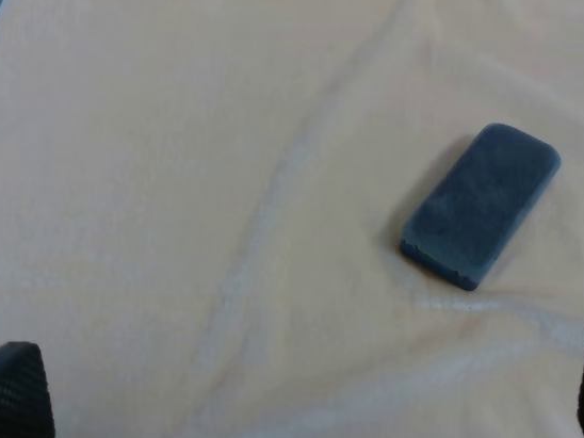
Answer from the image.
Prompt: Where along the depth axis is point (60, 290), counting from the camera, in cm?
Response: 40.4 cm

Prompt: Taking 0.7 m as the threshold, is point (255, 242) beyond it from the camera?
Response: no

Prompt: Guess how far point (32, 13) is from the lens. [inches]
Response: 21.5 in

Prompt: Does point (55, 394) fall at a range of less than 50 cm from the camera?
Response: yes

